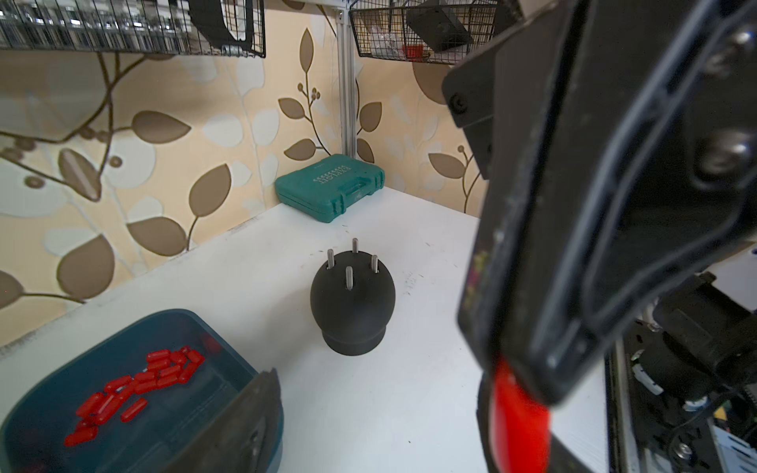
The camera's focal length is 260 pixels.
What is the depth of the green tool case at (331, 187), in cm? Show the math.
Real size ≈ 26.2 cm
Edges: (290, 205), (380, 168)
Apparent size = √((380 − 290)² + (205 − 168)²) = 97 px
Distance = focal length × real size ÷ apparent size = 260 × 26.2 ÷ 97 = 70.2 cm
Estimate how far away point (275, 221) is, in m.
0.620
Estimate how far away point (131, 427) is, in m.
0.291
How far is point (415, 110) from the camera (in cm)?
71.1
